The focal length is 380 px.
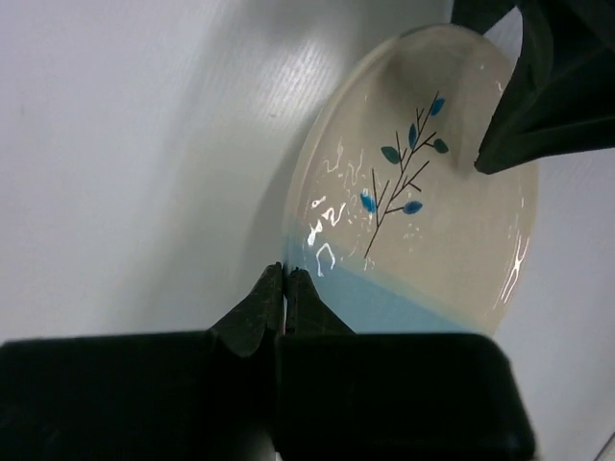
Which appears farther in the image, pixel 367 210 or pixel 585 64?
pixel 367 210

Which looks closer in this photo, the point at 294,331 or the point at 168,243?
the point at 294,331

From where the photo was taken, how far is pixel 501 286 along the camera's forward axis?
251mm

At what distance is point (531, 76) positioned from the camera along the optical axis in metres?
0.123

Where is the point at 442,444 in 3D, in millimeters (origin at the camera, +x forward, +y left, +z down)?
(30, -10, 17)

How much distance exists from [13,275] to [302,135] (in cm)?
20.2

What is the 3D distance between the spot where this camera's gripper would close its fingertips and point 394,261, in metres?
0.078

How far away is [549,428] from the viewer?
324mm

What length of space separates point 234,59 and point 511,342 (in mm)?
290

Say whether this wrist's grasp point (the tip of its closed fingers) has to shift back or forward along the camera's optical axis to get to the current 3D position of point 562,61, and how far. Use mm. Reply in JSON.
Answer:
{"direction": "back", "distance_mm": 42}

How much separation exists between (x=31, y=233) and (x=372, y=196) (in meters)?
0.209

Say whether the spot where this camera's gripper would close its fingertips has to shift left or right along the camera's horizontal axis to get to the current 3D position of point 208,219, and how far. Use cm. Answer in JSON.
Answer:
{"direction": "left", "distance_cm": 6.0}

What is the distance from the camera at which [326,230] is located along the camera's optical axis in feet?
0.598

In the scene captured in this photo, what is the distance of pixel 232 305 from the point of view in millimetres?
260

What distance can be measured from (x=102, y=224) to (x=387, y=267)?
0.581 feet

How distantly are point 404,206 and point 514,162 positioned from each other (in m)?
0.056

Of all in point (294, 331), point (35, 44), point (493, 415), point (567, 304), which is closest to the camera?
point (493, 415)

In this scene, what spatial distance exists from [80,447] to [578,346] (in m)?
0.374

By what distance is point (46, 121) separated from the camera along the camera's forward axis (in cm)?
21.8

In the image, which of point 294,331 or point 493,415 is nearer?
point 493,415

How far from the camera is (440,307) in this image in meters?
0.230

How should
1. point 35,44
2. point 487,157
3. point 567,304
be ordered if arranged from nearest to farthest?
point 487,157, point 35,44, point 567,304

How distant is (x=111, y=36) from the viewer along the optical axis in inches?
8.34

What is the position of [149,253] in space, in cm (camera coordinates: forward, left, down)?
(24.4, 10.5, 1.4)

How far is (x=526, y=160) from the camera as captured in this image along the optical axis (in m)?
0.174

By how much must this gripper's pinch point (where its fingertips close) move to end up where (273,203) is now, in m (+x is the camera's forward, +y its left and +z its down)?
(0.097, 0.018, -0.037)

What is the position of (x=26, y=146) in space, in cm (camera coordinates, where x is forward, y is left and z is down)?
(21.9, 16.8, -5.0)
